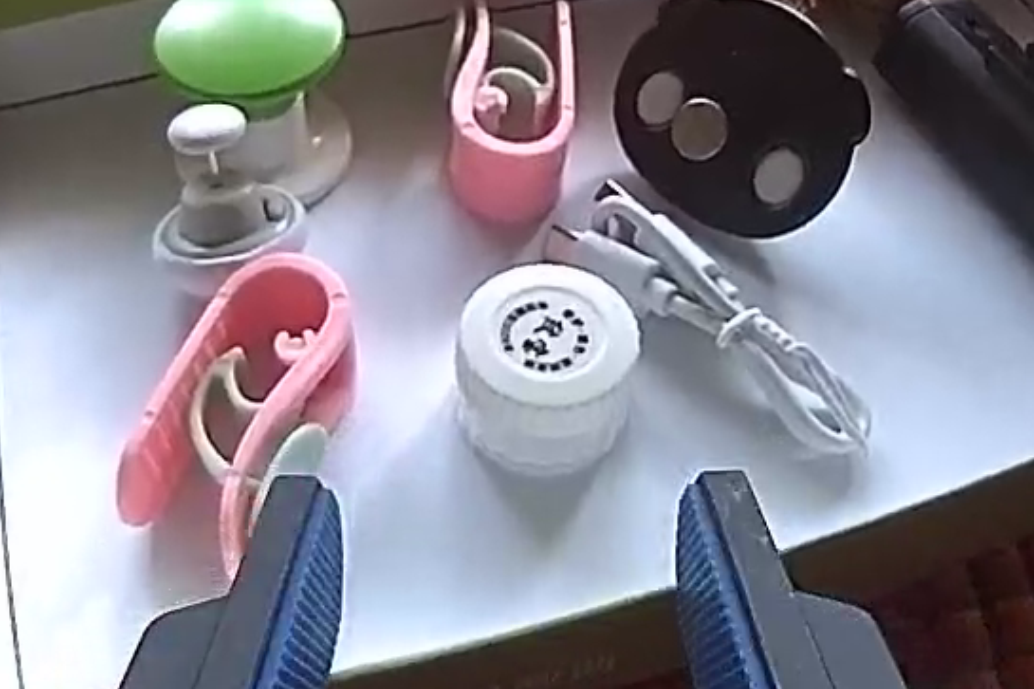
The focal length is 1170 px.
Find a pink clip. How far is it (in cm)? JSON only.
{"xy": [270, 346], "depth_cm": 17.8}
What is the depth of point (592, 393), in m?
0.164
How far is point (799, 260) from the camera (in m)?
0.206
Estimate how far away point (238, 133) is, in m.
0.182
